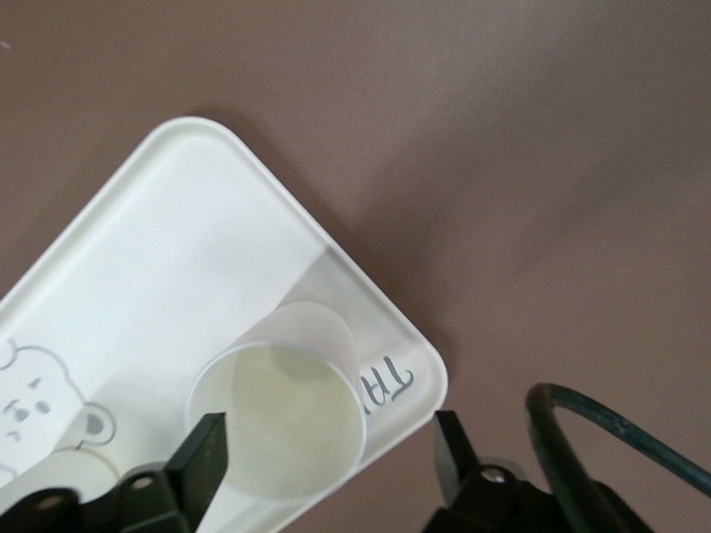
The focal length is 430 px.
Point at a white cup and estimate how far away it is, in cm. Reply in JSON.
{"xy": [284, 385], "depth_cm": 25.4}
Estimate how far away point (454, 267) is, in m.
0.24
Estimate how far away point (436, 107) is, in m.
0.22
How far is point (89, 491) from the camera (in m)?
0.26
